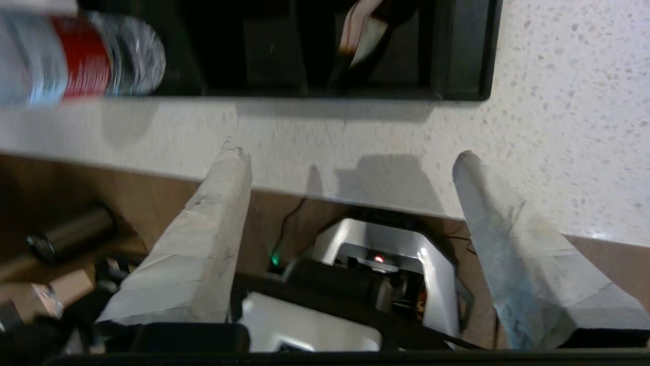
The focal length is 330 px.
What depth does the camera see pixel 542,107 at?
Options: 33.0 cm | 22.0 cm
22.0 cm
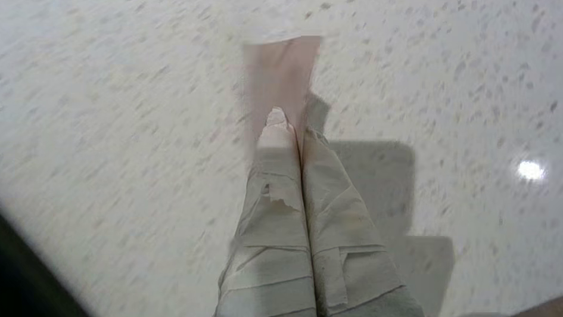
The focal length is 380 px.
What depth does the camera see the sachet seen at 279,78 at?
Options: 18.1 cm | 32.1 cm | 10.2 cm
18.1 cm
